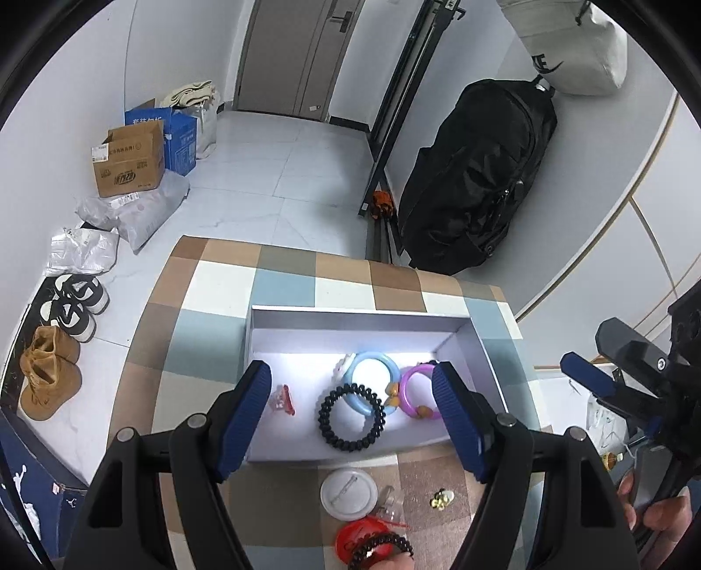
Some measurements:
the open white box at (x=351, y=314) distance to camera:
186 mm
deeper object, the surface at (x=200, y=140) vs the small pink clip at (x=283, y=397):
the surface at (x=200, y=140)
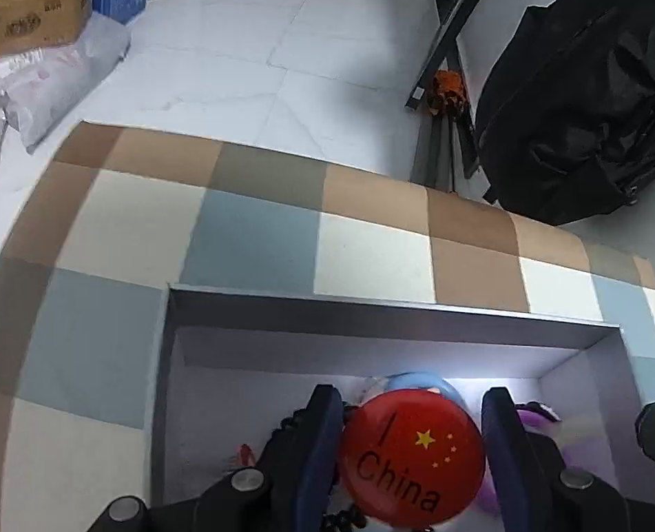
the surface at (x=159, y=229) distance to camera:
195 mm
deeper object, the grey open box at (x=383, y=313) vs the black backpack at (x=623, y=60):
the black backpack
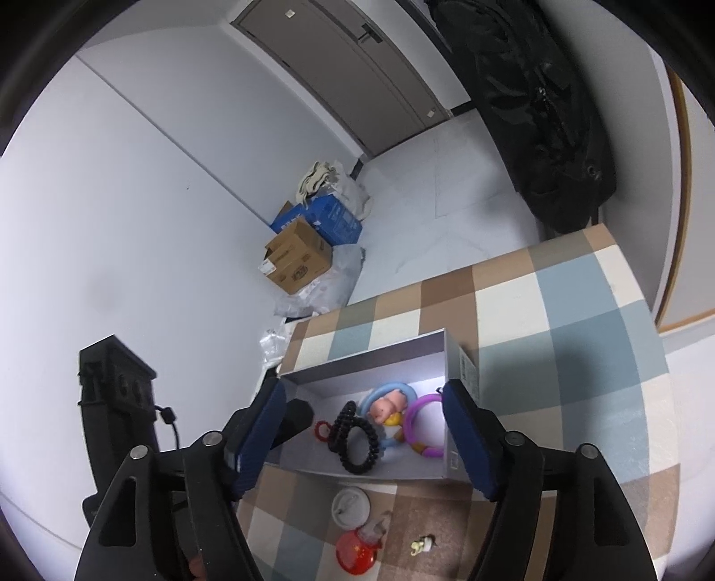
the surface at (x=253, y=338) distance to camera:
1126 mm
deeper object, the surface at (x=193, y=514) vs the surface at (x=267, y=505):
the surface at (x=267, y=505)
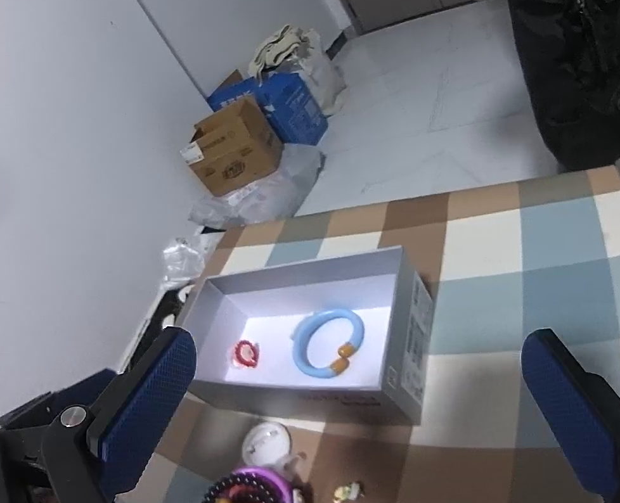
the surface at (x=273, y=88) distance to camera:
1359 mm
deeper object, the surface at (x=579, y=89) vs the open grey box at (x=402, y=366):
the surface at (x=579, y=89)
